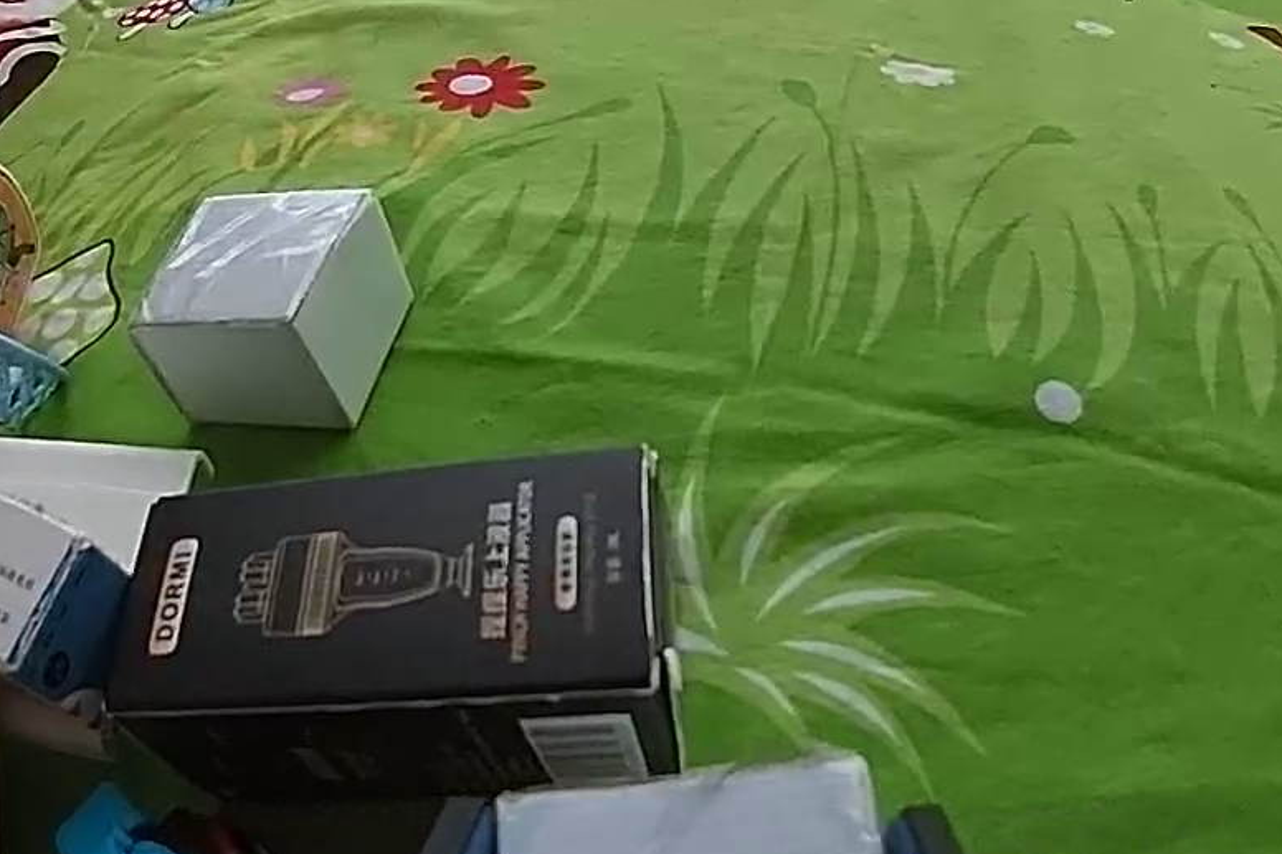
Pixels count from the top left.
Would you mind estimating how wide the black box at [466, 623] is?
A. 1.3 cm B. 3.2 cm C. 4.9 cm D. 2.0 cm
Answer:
C
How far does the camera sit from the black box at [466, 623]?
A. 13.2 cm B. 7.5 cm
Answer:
A
